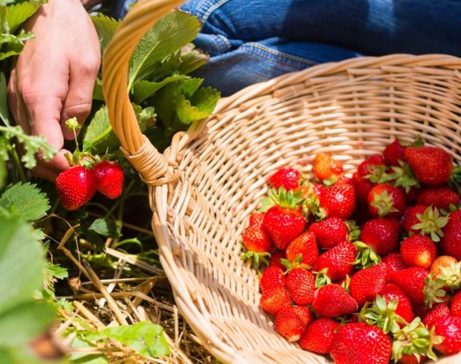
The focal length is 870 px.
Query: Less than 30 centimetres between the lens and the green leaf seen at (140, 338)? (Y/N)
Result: N
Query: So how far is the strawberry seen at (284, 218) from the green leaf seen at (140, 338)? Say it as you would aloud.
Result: Twenty centimetres
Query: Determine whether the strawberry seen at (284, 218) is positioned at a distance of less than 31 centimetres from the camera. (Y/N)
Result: N
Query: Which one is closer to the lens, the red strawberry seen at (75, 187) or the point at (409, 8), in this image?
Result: The red strawberry seen at (75, 187)
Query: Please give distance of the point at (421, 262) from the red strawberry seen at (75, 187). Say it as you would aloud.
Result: Twenty-eight centimetres
